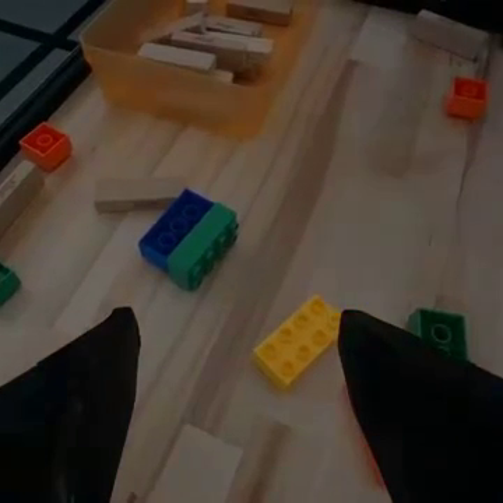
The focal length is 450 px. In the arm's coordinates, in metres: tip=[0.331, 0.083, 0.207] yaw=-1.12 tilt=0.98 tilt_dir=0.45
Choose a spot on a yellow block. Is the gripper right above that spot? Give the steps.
Yellow block: at (299, 340)
Going straight down, the gripper lands at: (222, 485)
Error right in the image ≈ 0.053 m
Error up in the image ≈ 0.084 m
Image right, in the arm's axes = (cos(yaw), sin(yaw)) = (cos(-1.12), sin(-1.12)) = (0.436, -0.900)
Image up, in the arm's axes = (-sin(yaw), cos(yaw)) = (0.900, 0.436)
Move = error right * image right + error up * image up = 0.053 * (0.436, -0.900) + 0.084 * (0.900, 0.436) = (0.099, -0.011) m
Goal = tip + move = (0.331, 0.083) + (0.099, -0.011) = (0.430, 0.072) m
Distance to move = sqrt(0.099^2 + (-0.011)^2) = 0.100 m
Lined up (within 0.02 m)? 0.100 >= 0.02, so no
